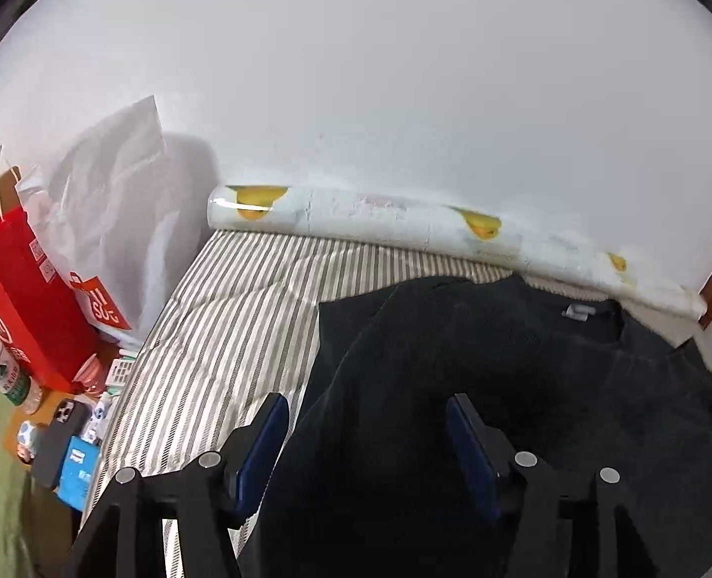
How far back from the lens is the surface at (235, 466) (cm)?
6.7 cm from the camera.
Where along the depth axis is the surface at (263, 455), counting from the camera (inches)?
3.1 in, roughly.
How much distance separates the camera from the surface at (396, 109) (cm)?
Close to 28.5 cm.
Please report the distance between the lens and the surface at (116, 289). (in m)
Roughly 0.270 m.
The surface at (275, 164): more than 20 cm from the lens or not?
yes
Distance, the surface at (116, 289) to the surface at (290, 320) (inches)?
About 8.7 in apart.
